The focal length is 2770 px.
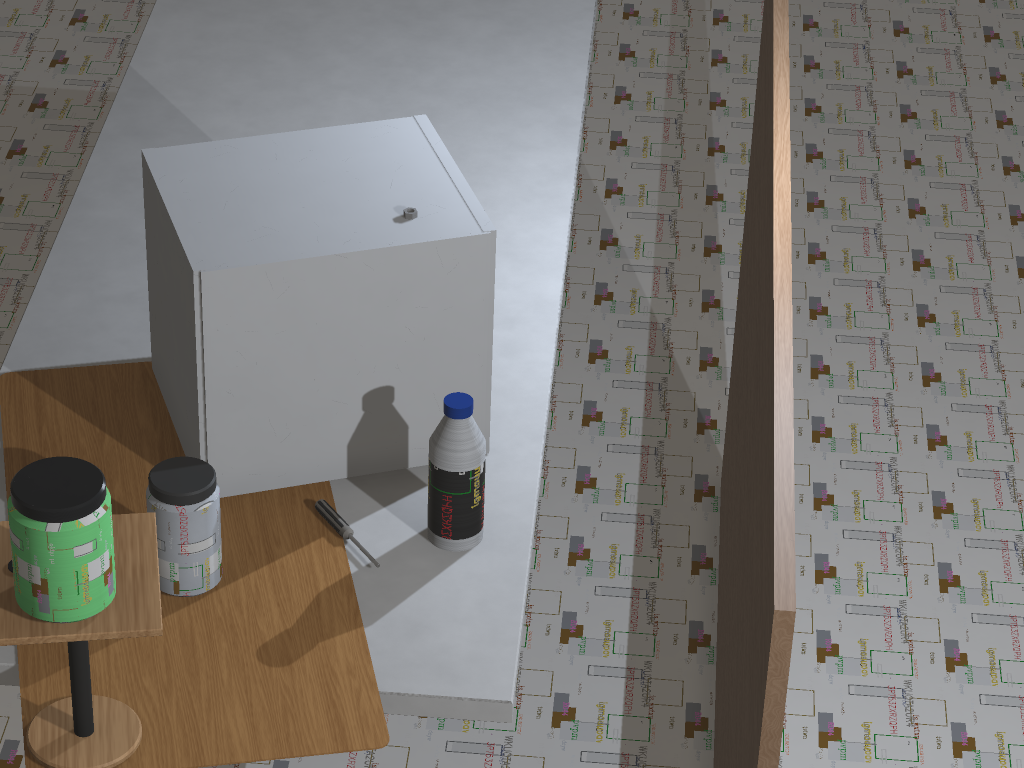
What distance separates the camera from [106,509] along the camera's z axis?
7.838 feet

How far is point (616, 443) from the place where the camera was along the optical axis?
178.06 inches

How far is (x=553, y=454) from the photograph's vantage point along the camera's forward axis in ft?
14.735

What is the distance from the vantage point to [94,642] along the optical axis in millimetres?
2706

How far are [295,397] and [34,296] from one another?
0.505m

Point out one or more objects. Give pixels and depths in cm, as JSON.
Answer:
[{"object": "bottle", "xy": [456, 477], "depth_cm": 279.7}]

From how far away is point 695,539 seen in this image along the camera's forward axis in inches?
169.76

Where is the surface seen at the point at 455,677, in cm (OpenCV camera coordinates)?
(-5.5, 28.4, 268.2)

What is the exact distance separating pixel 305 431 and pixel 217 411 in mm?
102

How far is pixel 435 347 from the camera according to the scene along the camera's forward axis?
9.485 feet

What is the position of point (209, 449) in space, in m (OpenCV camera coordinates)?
(-0.314, 0.068, 2.873)

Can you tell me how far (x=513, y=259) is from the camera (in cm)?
333.6

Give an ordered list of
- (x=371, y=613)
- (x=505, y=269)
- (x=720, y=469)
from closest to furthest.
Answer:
1. (x=371, y=613)
2. (x=505, y=269)
3. (x=720, y=469)

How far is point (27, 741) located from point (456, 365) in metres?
0.626

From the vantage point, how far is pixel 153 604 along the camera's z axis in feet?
8.038

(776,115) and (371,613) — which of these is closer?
(371,613)

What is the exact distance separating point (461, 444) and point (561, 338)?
200.8 centimetres

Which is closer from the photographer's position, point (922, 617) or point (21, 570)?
point (21, 570)
